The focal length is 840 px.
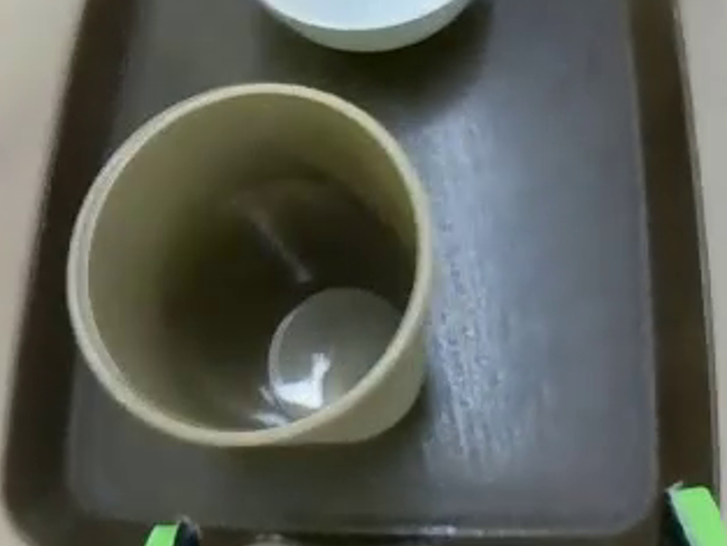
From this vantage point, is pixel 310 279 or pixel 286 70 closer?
pixel 310 279

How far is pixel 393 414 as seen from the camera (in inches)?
11.30

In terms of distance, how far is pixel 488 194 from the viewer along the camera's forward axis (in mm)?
359

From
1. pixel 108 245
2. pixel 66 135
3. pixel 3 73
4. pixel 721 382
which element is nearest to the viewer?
pixel 108 245

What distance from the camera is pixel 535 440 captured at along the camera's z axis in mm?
328

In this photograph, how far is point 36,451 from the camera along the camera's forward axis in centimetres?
33.9

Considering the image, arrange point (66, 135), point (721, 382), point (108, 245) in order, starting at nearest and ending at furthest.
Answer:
point (108, 245), point (721, 382), point (66, 135)

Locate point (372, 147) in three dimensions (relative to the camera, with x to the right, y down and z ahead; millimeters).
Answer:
(2, -30, 203)

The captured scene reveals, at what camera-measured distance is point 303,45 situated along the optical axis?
392mm

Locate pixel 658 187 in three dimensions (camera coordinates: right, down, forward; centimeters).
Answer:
(12.7, -3.6, 34.7)

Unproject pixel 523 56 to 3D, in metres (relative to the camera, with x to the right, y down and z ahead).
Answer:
(0.074, -0.100, 0.377)

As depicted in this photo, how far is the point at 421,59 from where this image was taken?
383 mm

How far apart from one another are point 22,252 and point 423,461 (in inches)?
8.37

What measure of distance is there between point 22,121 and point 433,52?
21.1cm

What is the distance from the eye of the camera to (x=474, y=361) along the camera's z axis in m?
0.34

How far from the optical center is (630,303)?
0.34 meters

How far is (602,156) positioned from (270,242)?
15.5cm

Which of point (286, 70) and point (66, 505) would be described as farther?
point (286, 70)

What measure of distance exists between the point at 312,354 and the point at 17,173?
0.18m

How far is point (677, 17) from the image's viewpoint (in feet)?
1.14

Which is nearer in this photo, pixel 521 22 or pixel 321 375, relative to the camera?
pixel 321 375

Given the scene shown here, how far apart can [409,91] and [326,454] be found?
16.6cm

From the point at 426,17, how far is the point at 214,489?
0.21 metres
